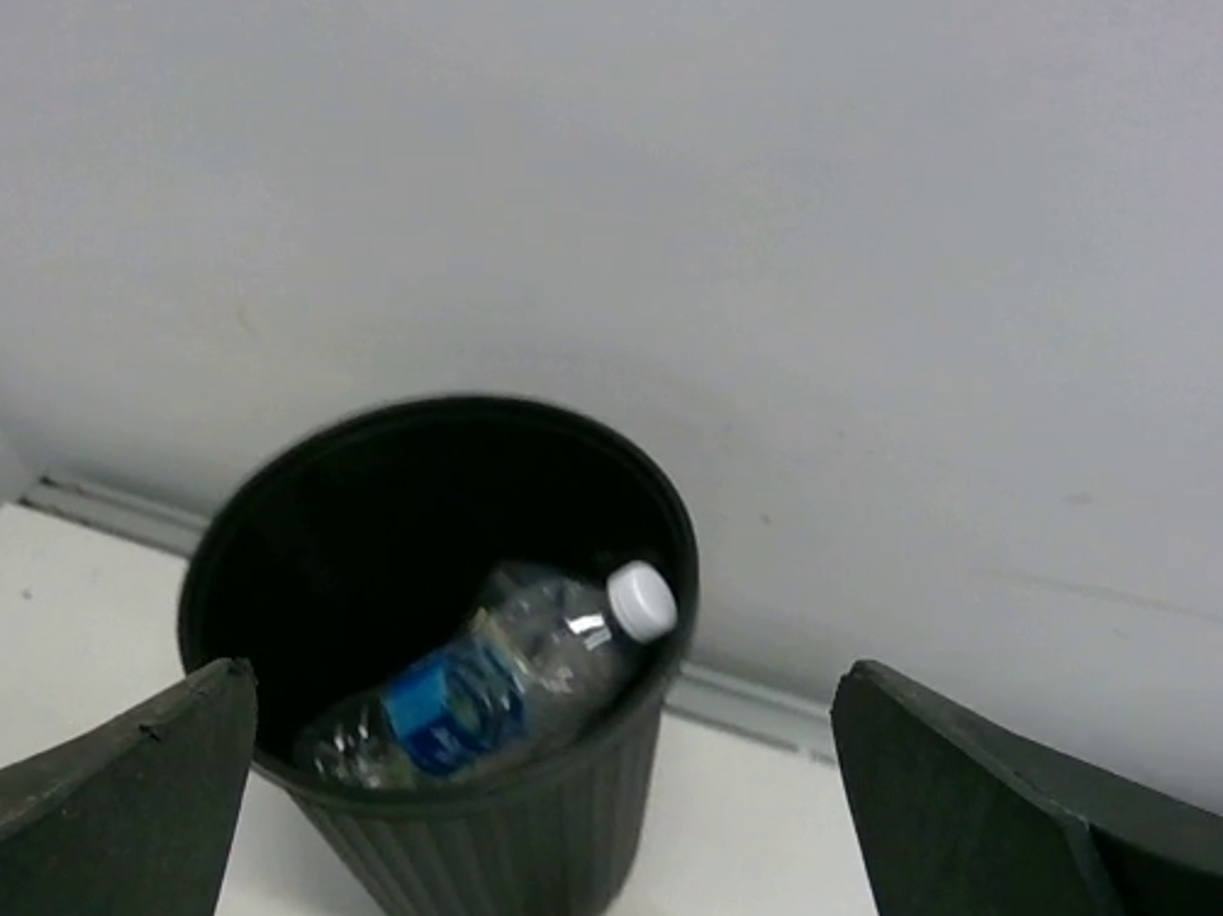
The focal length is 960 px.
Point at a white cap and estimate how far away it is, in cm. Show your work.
Location: (644, 602)
Opposite edges: (624, 566), (659, 636)
Size in the image = sqrt((659 - 624)**2 + (636 - 566)**2) = 78 px
Actual size ~ 3.3 cm
Distance from the camera = focal length * actual size / size in the image = 960 * 3.3 / 78 = 40.6 cm
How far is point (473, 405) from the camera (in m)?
0.51
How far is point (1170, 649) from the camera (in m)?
0.56
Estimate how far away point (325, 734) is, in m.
0.50
